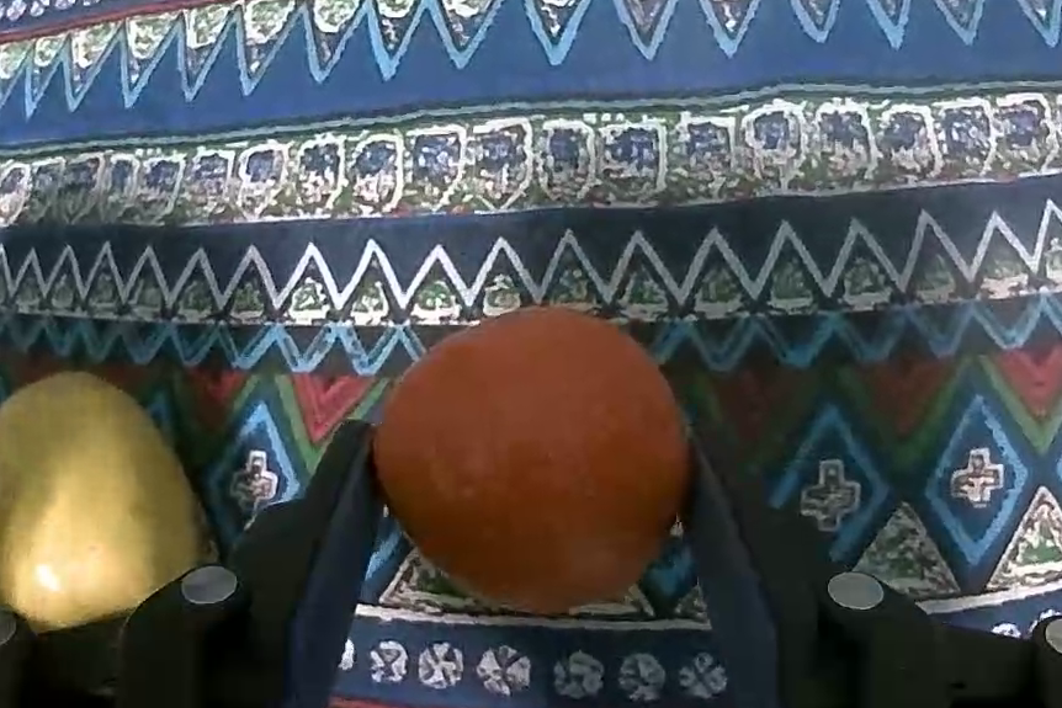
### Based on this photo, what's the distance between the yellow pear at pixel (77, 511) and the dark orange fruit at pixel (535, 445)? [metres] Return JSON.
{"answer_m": 0.105}

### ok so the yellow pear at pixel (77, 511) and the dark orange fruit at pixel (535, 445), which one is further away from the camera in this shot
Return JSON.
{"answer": "yellow pear"}

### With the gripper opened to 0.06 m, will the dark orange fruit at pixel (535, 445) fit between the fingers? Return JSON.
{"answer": true}

